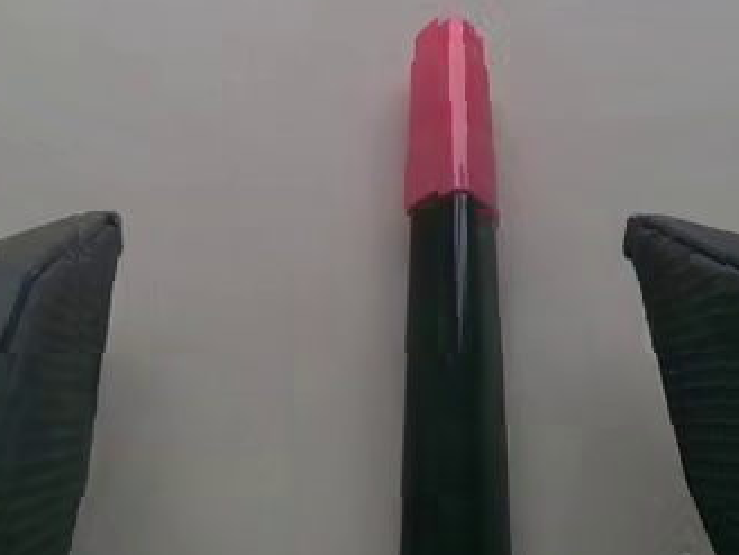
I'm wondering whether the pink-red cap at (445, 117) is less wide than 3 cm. Yep.
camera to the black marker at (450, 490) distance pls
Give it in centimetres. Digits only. 9.1
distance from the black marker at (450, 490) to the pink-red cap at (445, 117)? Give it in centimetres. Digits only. 4.9
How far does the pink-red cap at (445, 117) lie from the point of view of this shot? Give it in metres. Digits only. 0.119
